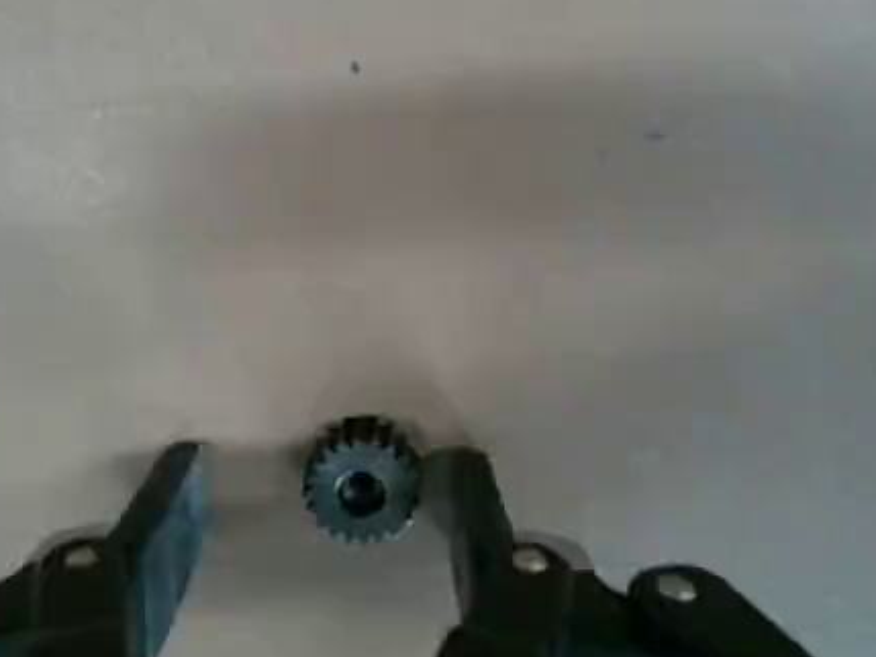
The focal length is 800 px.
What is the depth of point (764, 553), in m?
0.155
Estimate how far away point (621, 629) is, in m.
0.099
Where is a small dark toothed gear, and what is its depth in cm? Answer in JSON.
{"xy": [362, 466], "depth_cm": 14.5}
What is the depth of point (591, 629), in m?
0.098
